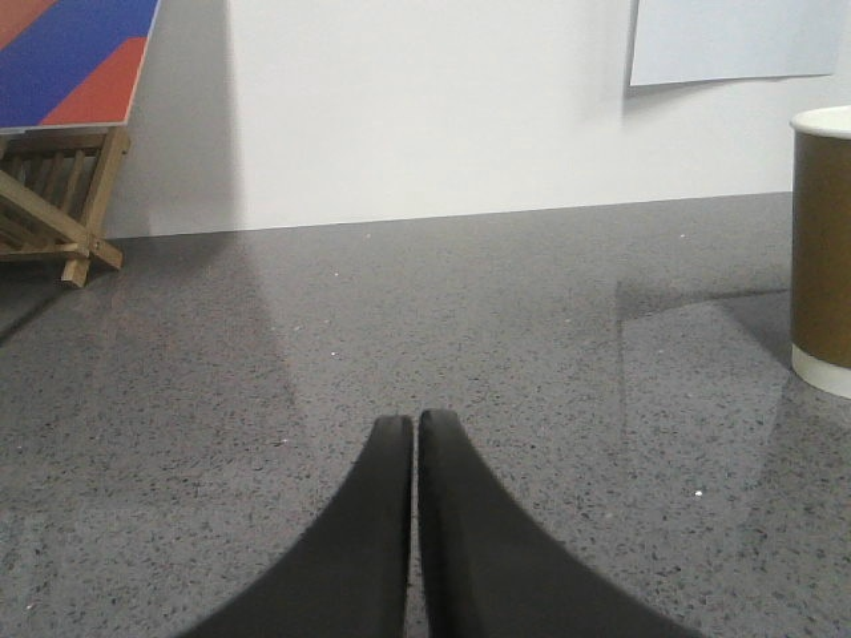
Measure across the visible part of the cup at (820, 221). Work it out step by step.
Actual span ~ 13.9 cm
Edge pixels: (820, 108), (820, 390)
Apparent span = 390 - 108 = 282 px
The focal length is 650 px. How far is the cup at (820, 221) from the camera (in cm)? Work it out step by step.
Depth = focal length * actual span / apparent span = 650 * 13.9 / 282 = 32.0 cm
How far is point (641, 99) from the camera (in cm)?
63.5
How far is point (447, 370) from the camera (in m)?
0.362
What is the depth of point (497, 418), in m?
0.315
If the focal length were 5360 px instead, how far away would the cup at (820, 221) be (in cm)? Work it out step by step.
Depth = focal length * actual span / apparent span = 5360 * 13.9 / 282 = 264.2 cm
